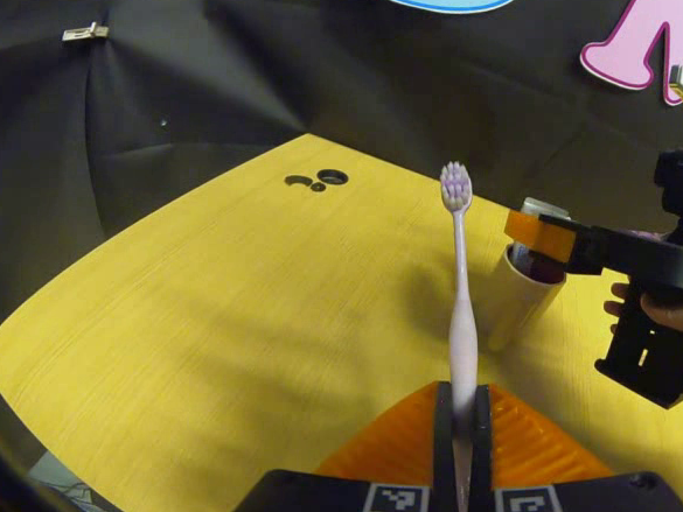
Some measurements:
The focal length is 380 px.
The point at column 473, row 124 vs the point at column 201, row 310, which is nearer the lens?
the point at column 201, row 310

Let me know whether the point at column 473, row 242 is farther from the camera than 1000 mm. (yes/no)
no

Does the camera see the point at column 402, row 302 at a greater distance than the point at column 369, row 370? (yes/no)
yes

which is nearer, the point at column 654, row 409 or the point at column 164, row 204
the point at column 654, row 409

